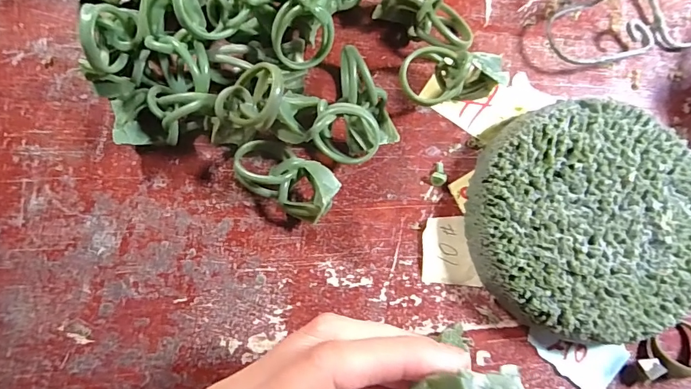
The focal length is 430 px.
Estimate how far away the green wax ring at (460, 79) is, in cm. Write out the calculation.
Edges: (399, 80), (501, 65)
True size ≈ 4.7 cm
Size in the image = √((501 − 399)² + (80 − 65)²) = 103 px
Depth = focal length × true size / size in the image = 430 × 4.7 / 103 = 19.6 cm
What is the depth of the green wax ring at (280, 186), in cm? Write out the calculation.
Edges: (235, 152), (332, 202)
True size ≈ 4.7 cm
Size in the image = √((332 − 235)² + (202 − 152)²) = 109 px
Depth = focal length × true size / size in the image = 430 × 4.7 / 109 = 18.5 cm
